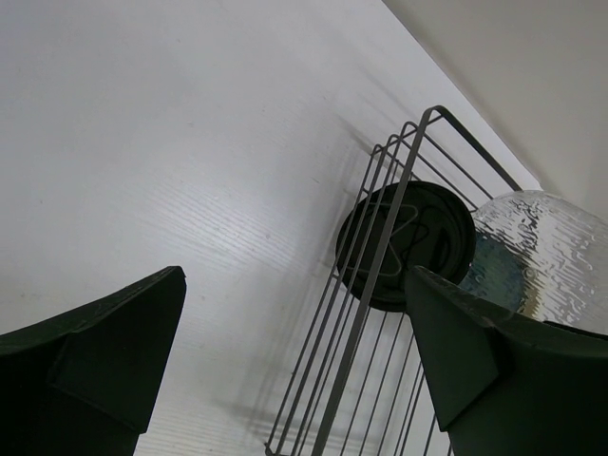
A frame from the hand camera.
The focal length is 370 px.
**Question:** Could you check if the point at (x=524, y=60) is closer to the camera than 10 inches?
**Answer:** No

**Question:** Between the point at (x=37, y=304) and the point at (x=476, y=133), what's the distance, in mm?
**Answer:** 629 millimeters

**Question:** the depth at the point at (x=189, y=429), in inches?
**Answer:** 13.6 inches

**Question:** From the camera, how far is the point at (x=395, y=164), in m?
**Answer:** 0.496 meters

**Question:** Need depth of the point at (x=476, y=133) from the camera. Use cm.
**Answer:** 61.2 centimeters

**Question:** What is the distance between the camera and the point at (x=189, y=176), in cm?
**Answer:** 34.5 centimeters

